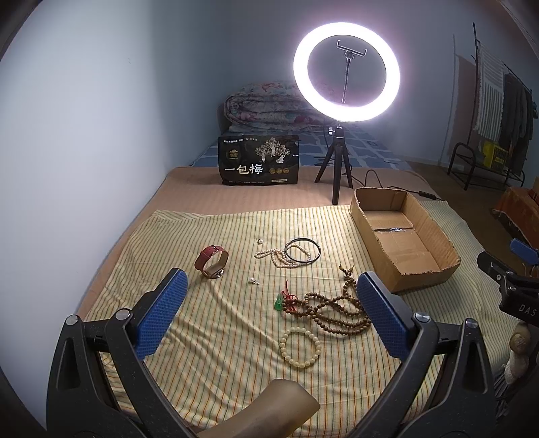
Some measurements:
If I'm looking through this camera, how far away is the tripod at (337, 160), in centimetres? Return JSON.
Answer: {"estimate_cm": 51}
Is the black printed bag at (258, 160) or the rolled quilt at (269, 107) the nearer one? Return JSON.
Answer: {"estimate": "black printed bag"}
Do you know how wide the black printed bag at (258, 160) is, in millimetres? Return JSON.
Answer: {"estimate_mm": 147}
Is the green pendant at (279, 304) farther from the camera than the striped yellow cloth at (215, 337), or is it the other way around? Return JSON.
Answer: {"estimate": "green pendant"}
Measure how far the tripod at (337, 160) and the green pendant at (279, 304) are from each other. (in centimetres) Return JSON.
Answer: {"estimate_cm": 38}
